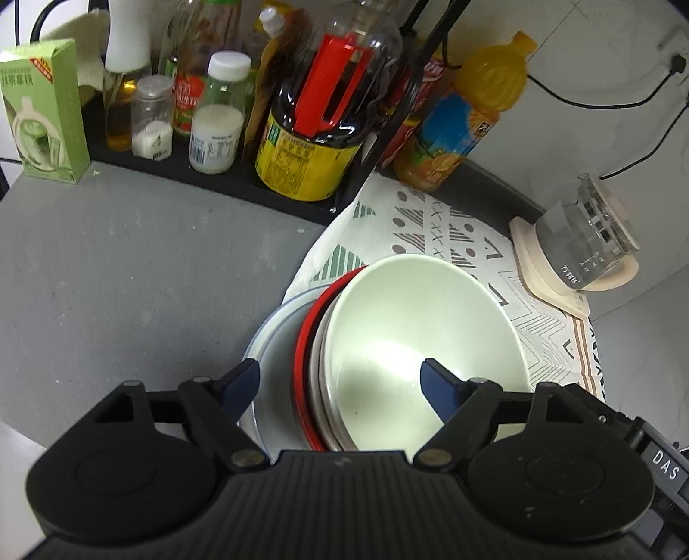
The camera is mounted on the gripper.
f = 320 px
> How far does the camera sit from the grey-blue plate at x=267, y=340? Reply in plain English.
The camera is 21.9 cm from the grey-blue plate at x=267, y=340.
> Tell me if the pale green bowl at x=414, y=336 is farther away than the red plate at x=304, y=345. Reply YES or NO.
YES.
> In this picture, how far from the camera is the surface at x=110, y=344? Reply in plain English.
Estimated at 20.7 cm.
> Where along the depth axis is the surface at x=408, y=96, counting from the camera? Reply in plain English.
21.2 cm or so.
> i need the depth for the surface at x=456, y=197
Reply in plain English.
Depth: 46.5 cm.
